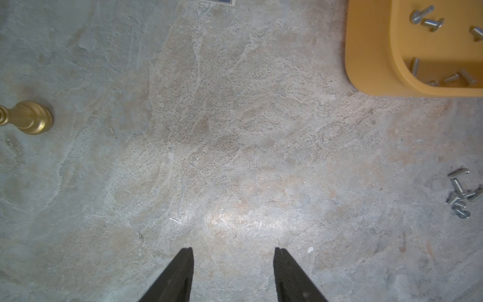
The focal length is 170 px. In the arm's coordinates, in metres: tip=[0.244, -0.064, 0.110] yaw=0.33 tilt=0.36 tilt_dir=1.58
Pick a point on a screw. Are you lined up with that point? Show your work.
Screw: at (416, 16)
Going straight down, the gripper lands at: (225, 193)
Gap right in the picture ~ 0.205 m
Gap up in the picture ~ 0.180 m
Picture right, in the arm's axes = (cos(yaw), sin(yaw)) = (cos(0.33), sin(0.33)) = (0.946, 0.324)
Picture up, in the arm's axes = (-sin(yaw), cos(yaw)) = (-0.324, 0.946)
Move = gap right * picture right + gap up * picture up = 0.205 * (0.946, 0.324) + 0.180 * (-0.324, 0.946) = (0.136, 0.237) m
New position = tip + move = (0.244, -0.064) + (0.136, 0.237) = (0.380, 0.173) m
Distance to move = sqrt(0.136**2 + 0.237**2) = 0.273 m
Lined up (within 0.02 m)? 0.273 >= 0.02, so no
